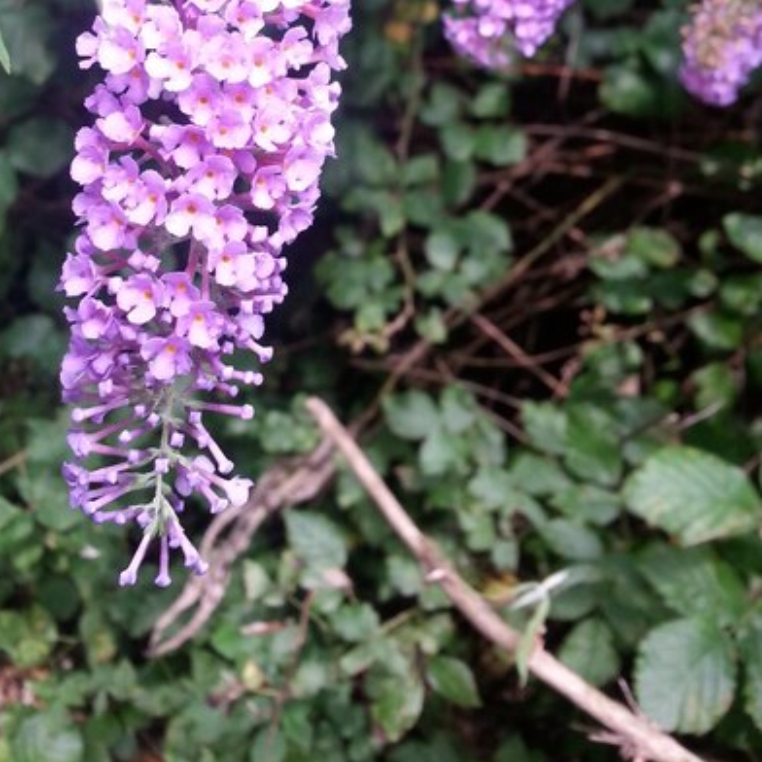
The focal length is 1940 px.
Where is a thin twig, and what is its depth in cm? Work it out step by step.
Position in the image: (236, 543)
Edge pixels: (148, 656), (325, 440)
Span in the image = √((325 − 148)² + (656 − 440)²) = 279 px
Physical span ≈ 9.3 cm
Distance = focal length × physical span / span in the image = 1940 × 9.3 / 279 = 64.7 cm
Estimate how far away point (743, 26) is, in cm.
58.9
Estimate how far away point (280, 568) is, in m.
0.63
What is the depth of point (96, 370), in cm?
40.3
